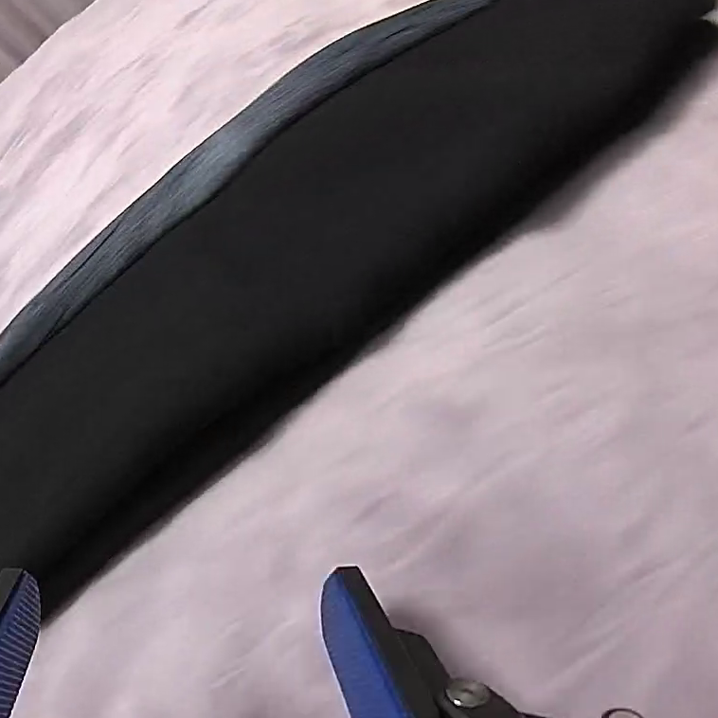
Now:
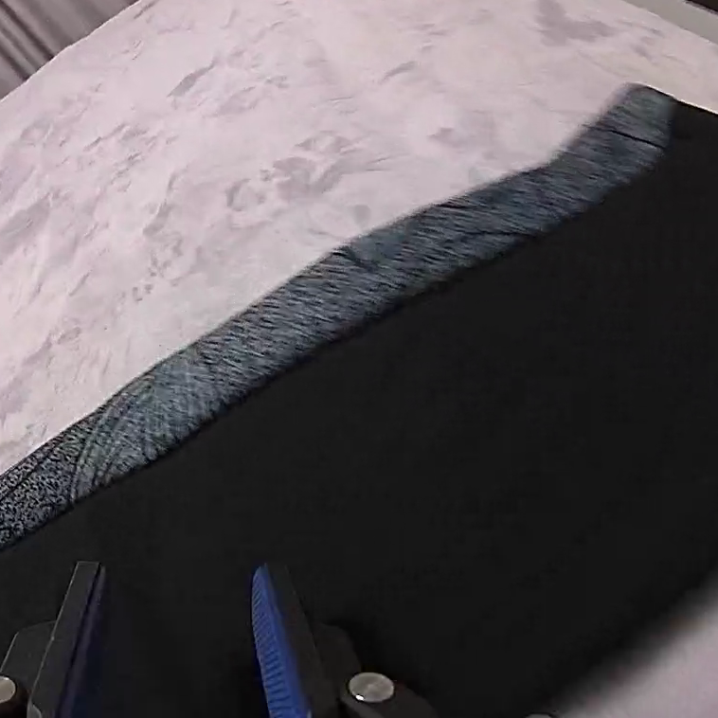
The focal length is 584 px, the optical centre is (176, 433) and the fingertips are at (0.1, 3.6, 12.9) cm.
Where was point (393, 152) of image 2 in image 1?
[358, 15]
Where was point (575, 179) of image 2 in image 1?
out of view
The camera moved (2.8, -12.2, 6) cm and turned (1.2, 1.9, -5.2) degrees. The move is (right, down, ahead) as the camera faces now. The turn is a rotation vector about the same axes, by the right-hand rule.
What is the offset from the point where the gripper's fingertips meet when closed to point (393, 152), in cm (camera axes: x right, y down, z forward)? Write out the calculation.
Same point in image 1: (358, 15)
Lens distortion: too large to triangulate
Depth: about 25.5 cm
Right of the camera: about 10.9 cm
Down from the camera: about -14.2 cm
From the fingertips = (right, down, depth) - fingertips = (10.9, -14.2, 25.5) - (0.1, 3.6, 12.9) = (10.8, -17.8, 12.6) cm
Between the fingers? no
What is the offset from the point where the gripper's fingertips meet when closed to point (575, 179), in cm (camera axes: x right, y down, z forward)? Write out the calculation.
Same point in image 1: out of view, so can't triangulate
Depth: about 17.0 cm
Right of the camera: about 15.3 cm
Down from the camera: about -9.8 cm
From the fingertips = (right, down, depth) - fingertips = (15.3, -9.8, 17.0) - (0.1, 3.6, 12.9) = (15.2, -13.4, 4.1) cm
Between the fingers? no
